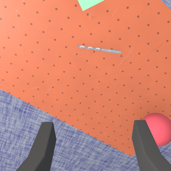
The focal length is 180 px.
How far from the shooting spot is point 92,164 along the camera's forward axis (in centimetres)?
48.5

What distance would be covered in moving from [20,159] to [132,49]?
0.417 meters

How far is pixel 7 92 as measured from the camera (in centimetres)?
36.9

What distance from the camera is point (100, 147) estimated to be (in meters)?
0.447

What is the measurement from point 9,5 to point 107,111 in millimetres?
264

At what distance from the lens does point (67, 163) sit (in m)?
0.489

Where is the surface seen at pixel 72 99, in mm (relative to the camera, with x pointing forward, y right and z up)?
(368, -26, -29)

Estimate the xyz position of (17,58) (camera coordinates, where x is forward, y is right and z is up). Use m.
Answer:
(0.326, -0.125, 0.049)

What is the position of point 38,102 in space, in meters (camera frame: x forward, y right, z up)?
(0.378, -0.099, -0.036)

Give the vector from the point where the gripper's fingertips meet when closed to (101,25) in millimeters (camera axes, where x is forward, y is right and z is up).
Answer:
(148, 19, 133)

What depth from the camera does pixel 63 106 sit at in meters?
0.380

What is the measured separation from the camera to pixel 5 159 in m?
0.495

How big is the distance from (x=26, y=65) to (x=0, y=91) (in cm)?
8.9

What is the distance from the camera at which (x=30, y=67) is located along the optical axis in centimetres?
33.5

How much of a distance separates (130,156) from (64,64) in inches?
11.99

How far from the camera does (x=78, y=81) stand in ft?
1.127

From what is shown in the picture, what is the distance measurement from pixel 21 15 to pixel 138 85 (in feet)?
0.786

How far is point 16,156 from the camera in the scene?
486 mm

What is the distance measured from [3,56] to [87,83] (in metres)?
0.160
